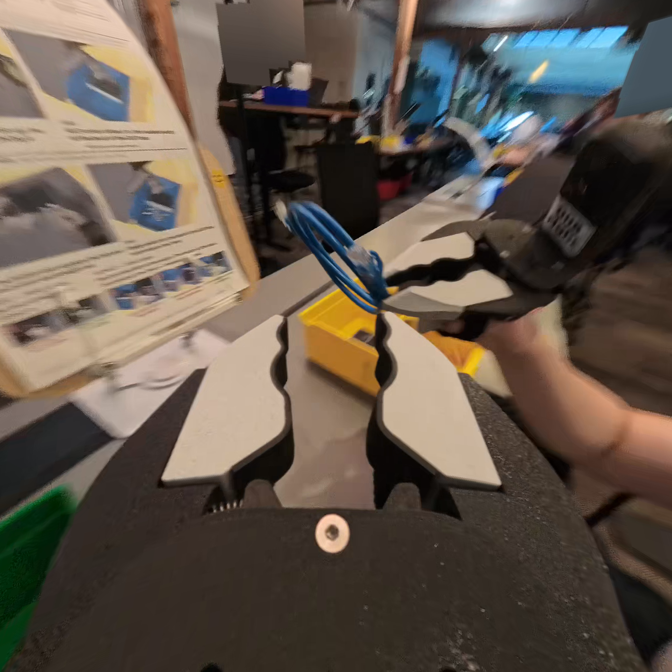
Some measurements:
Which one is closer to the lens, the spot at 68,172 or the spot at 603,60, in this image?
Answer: The spot at 68,172.
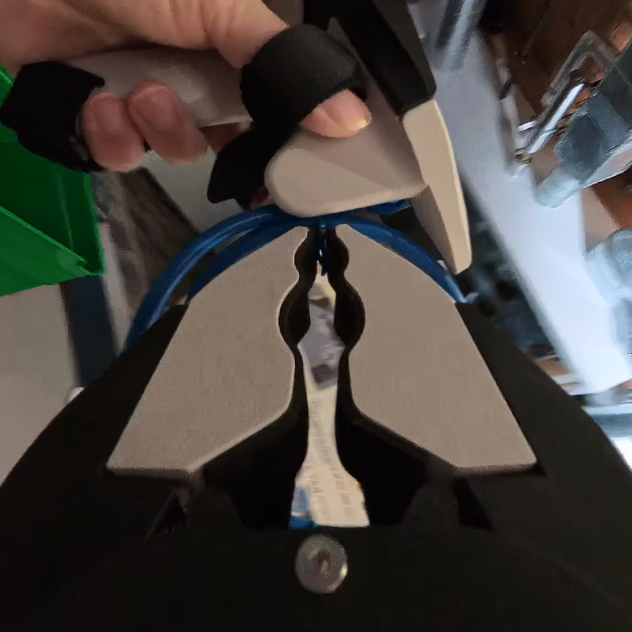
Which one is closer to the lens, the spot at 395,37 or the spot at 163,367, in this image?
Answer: The spot at 163,367.
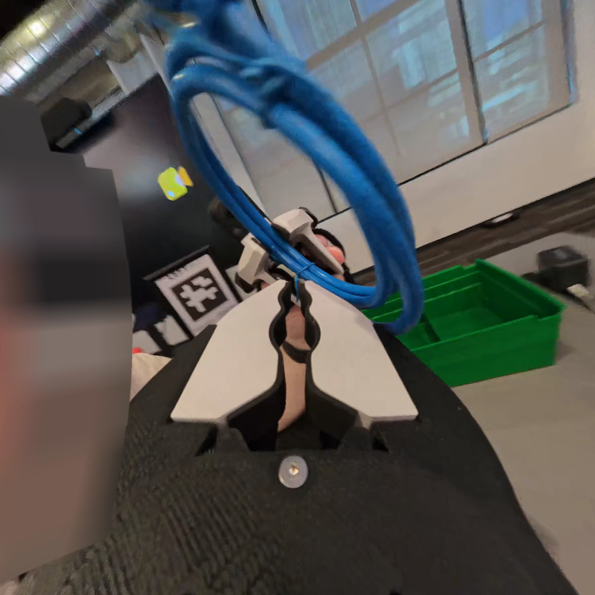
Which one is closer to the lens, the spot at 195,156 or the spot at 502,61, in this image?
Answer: The spot at 195,156.
